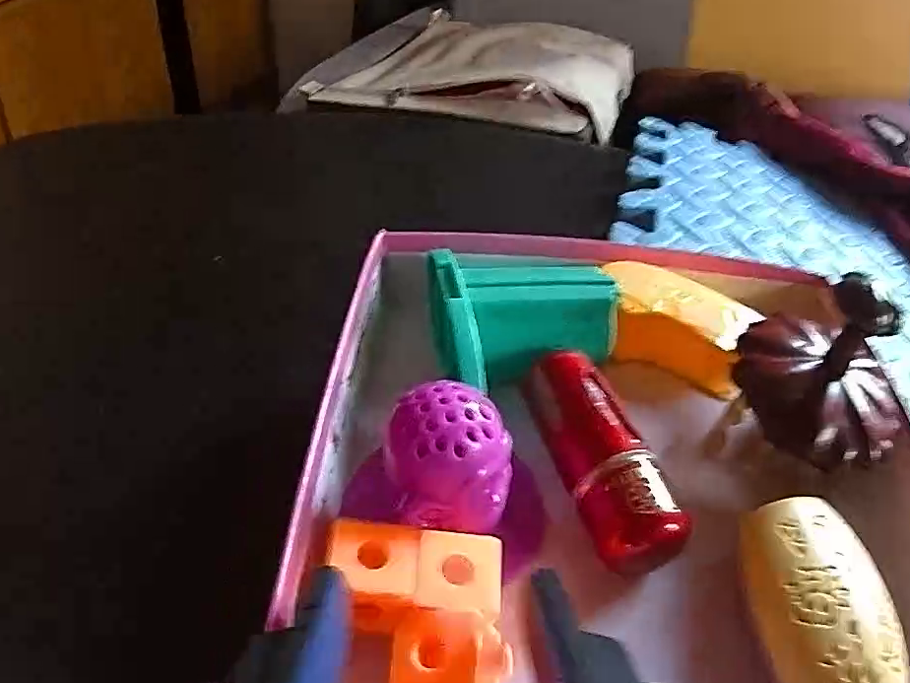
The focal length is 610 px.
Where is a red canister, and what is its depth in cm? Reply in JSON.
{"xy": [603, 463], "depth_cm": 15.4}
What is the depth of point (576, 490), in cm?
15.8
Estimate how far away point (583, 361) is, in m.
0.180
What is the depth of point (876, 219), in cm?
31.4
